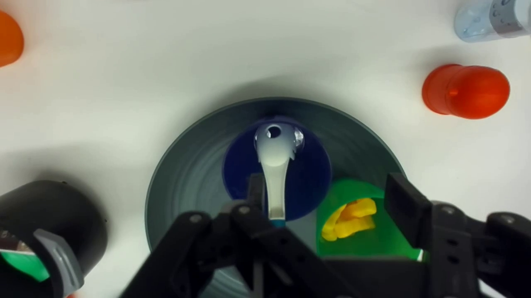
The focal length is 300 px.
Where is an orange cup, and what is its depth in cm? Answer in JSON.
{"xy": [465, 90], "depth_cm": 22.6}
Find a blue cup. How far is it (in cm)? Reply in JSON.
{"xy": [308, 175], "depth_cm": 23.7}
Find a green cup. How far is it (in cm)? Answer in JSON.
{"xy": [380, 241], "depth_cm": 26.4}
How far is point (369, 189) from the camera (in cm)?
23.5
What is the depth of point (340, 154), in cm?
29.4
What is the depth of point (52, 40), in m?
0.28
